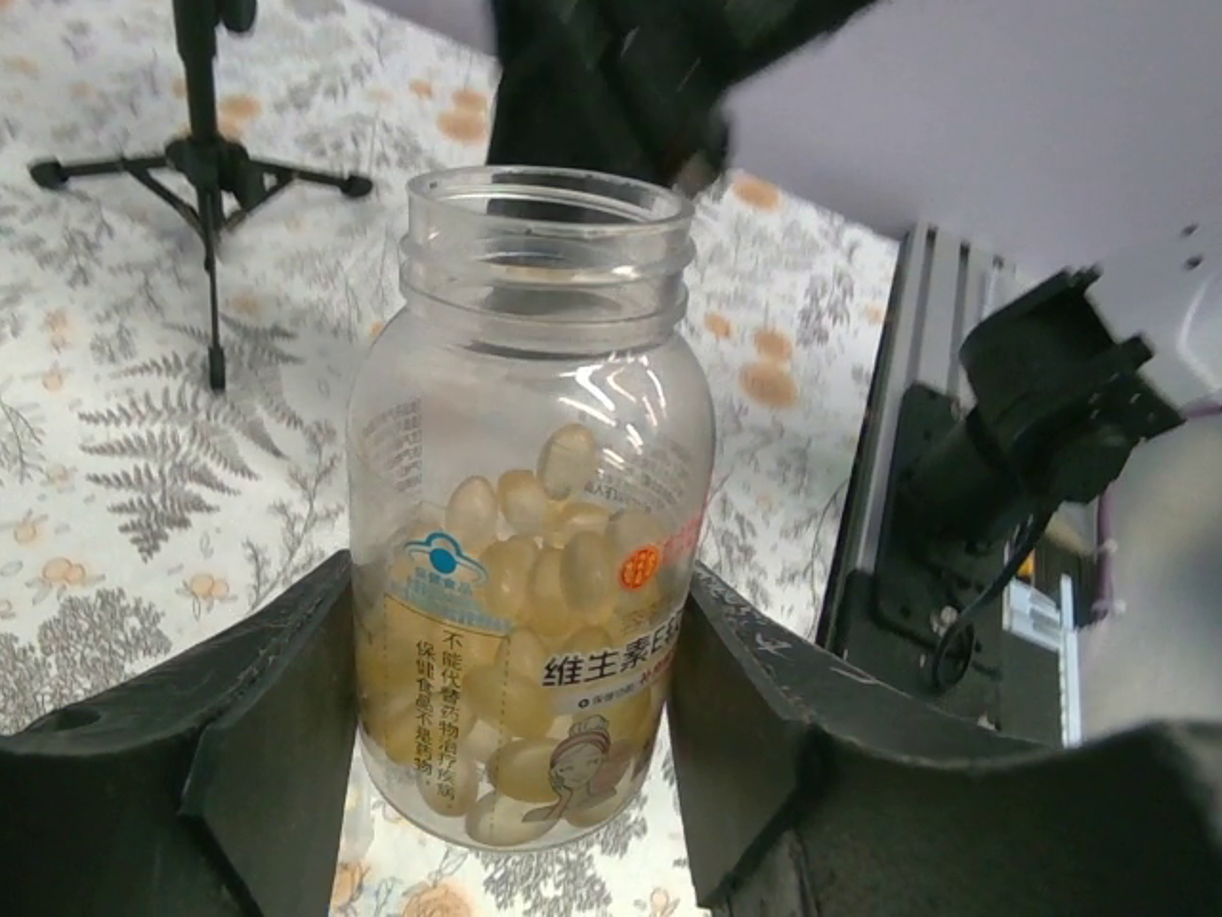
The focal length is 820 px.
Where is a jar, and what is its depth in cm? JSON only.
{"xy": [529, 411], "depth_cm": 9.4}
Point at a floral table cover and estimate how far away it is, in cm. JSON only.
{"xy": [12, 514], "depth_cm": 35.9}
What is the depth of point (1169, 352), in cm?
33.9
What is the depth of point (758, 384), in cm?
52.3
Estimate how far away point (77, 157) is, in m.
0.51
